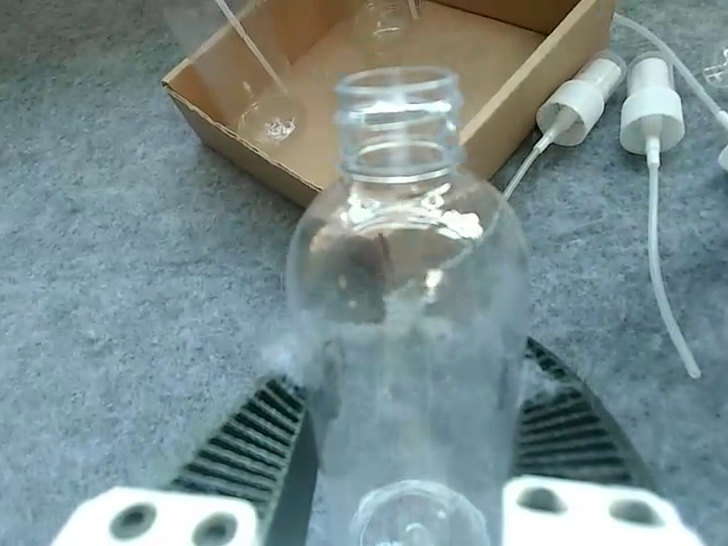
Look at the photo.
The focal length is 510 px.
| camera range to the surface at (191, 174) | 0.277 metres |
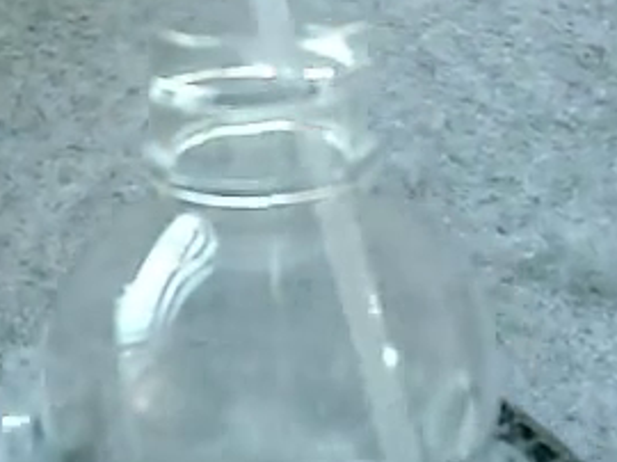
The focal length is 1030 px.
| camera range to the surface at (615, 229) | 0.306 metres |
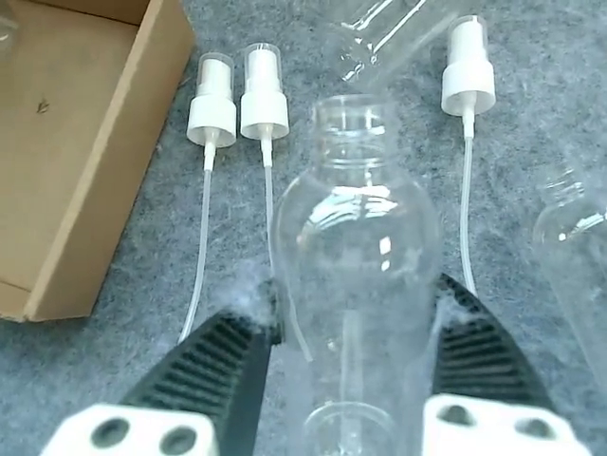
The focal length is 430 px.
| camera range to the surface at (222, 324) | 0.110 metres |
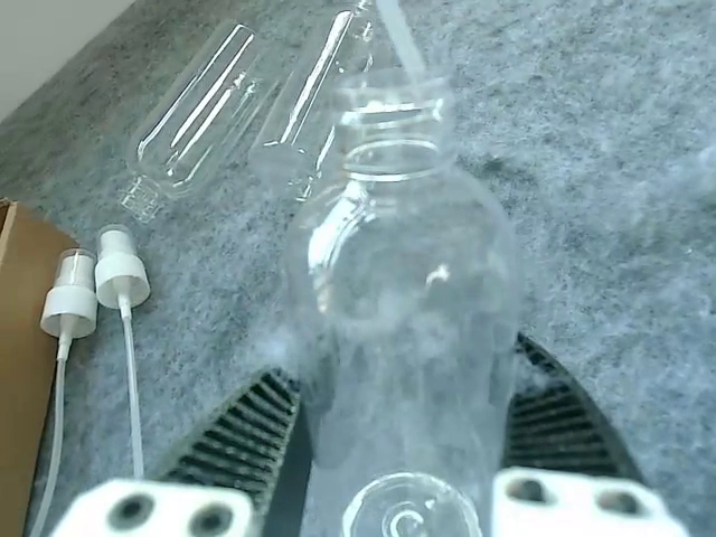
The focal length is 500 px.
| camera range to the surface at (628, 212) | 0.183 metres |
